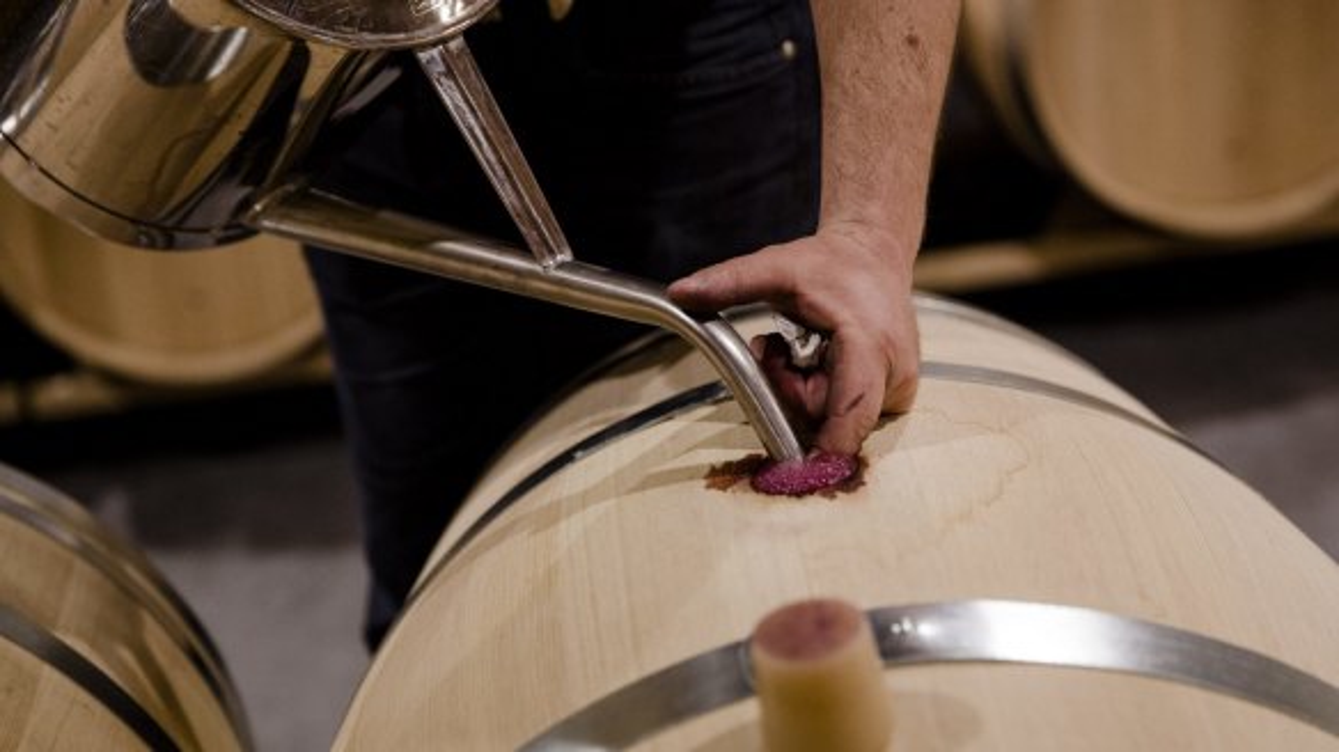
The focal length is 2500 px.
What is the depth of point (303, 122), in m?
1.438
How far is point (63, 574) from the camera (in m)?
1.496
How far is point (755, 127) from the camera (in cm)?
165.9
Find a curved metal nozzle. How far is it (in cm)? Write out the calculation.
Pixel: (526, 280)
Opposite edges: (278, 193), (801, 450)
Span in pixels = √((801 - 278)² + (450 - 193)²) = 583 px
Physical span ≈ 32.0 cm
Distance = focal length × physical span / span in pixels = 2500 × 32.0 / 583 = 137.2 cm
